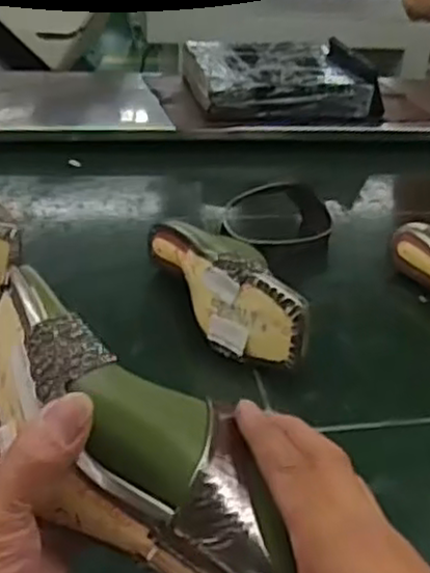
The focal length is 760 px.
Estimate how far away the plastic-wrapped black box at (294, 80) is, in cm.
111.1
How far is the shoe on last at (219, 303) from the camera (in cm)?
65.7
